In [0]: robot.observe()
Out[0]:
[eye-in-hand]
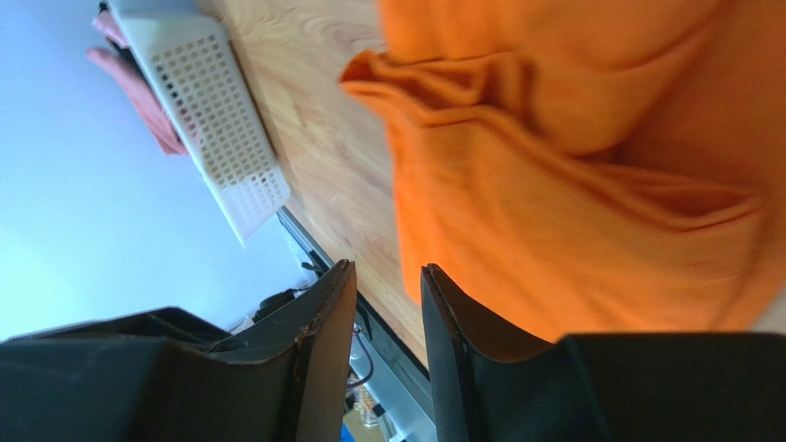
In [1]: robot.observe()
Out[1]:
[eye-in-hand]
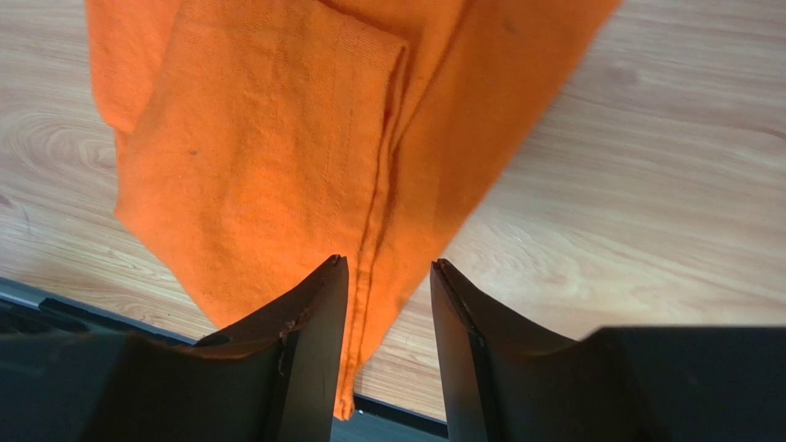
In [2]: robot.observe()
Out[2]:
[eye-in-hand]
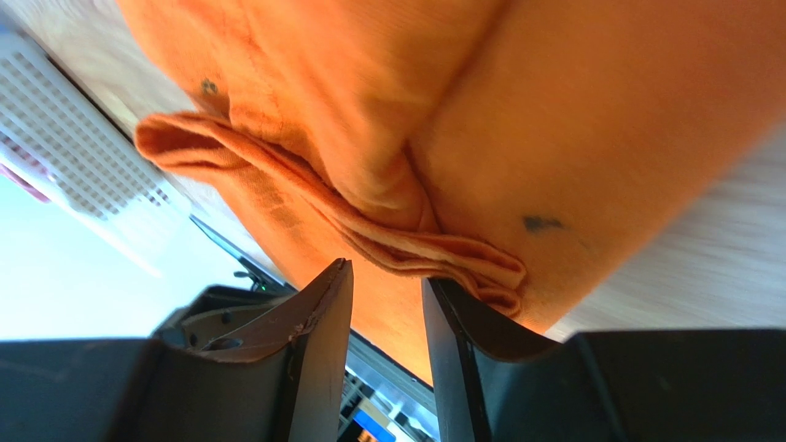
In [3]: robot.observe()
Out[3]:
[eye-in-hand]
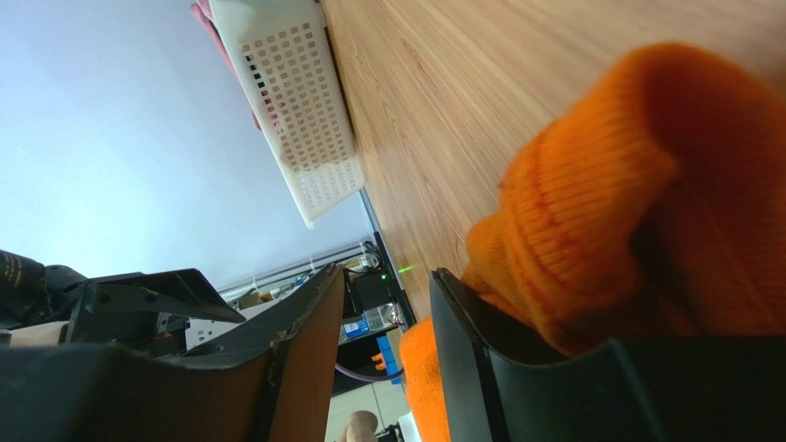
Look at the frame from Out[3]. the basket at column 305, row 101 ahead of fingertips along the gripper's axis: 33.6 centimetres
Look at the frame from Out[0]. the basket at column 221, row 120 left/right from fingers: 21.4 centimetres left
